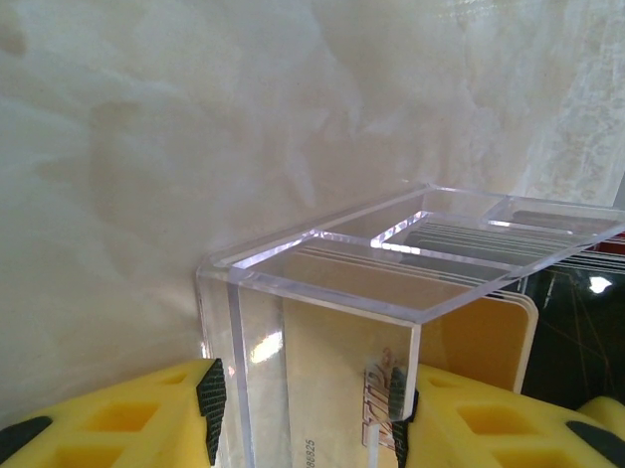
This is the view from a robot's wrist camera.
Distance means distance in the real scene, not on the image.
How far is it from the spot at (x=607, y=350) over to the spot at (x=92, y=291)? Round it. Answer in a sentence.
The real-world distance between the spot at (x=607, y=350) and the spot at (x=92, y=291) is approximately 0.12 m.

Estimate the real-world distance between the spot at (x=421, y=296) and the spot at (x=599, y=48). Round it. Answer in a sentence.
The spot at (x=421, y=296) and the spot at (x=599, y=48) are 0.27 m apart.

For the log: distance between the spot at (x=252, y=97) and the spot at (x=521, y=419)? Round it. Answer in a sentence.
In the real scene, the spot at (x=252, y=97) and the spot at (x=521, y=419) are separated by 0.08 m, point to point.

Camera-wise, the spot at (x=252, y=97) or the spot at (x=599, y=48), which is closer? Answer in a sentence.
Of the spot at (x=252, y=97) and the spot at (x=599, y=48), the shallower in depth is the spot at (x=252, y=97).

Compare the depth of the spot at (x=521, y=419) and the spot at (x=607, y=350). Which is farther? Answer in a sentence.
In terms of distance to the camera, between the spot at (x=521, y=419) and the spot at (x=607, y=350) the larger belongs to the spot at (x=607, y=350).

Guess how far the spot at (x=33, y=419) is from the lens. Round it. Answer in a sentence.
From the viewpoint of this photo, the spot at (x=33, y=419) is 0.06 m away.

